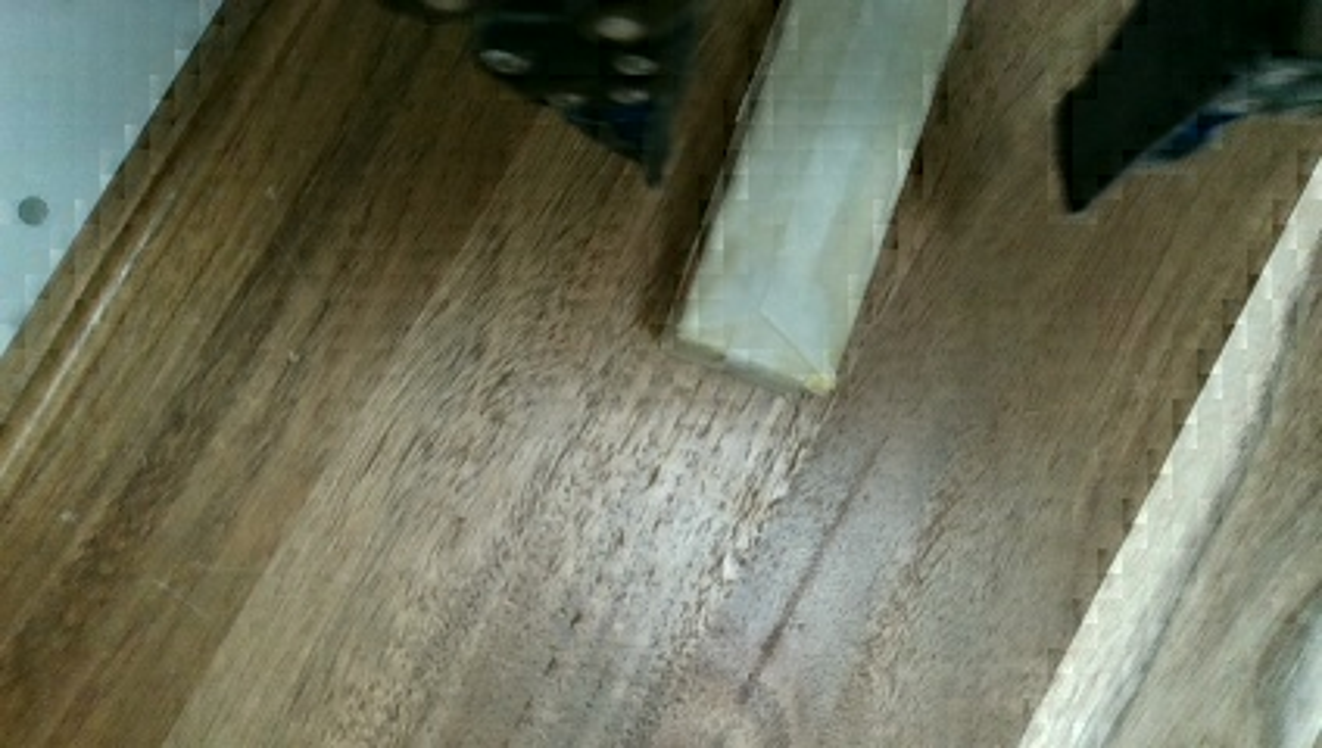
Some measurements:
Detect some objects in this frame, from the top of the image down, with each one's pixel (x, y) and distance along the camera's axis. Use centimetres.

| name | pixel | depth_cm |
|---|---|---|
| pale wooden block | [837, 110] | 19.0 |
| pale wooden block | [1158, 571] | 22.1 |

